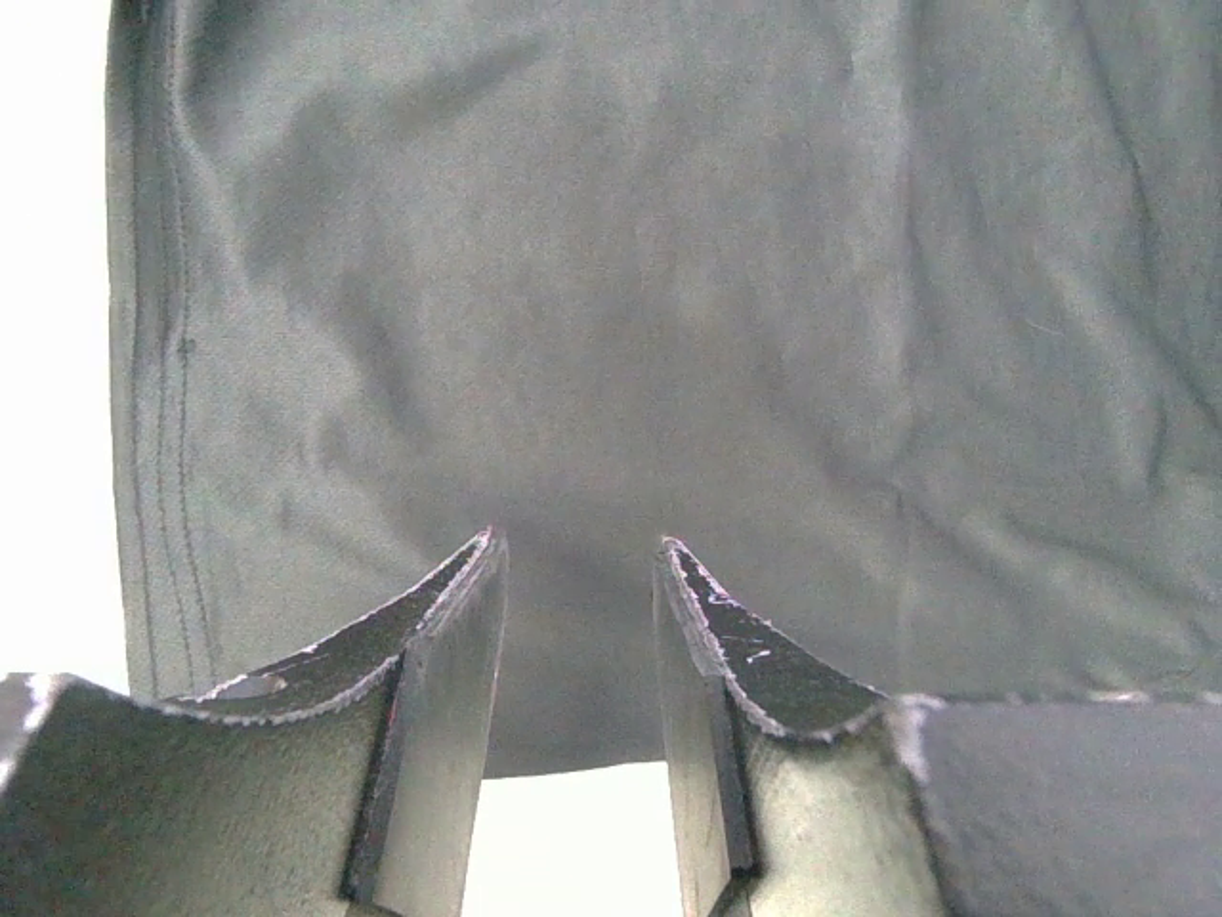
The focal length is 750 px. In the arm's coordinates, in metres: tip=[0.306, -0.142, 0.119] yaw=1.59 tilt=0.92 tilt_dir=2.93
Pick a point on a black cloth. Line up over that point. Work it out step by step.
Black cloth: pixel (833, 295)
Going straight down, the gripper lands at: (502, 515)
Gap right in the image ≈ 0.122 m
Gap up in the image ≈ 0.083 m
Image right, in the arm's axes = (cos(yaw), sin(yaw)) = (cos(1.59), sin(1.59)) = (-0.019, 1.000)
Image up, in the arm's axes = (-sin(yaw), cos(yaw)) = (-1.000, -0.019)
Move = gap right · image right + gap up · image up = 0.122 · (-0.019, 1.000) + 0.083 · (-1.000, -0.019) = (-0.085, 0.120) m
New position = tip + move = (0.306, -0.142) + (-0.085, 0.120) = (0.221, -0.022) m
Distance to move = √((-0.085)² + 0.120²) = 0.147 m
Lined up before the move (within 0.02 m)? 0.147 ≥ 0.02, so no
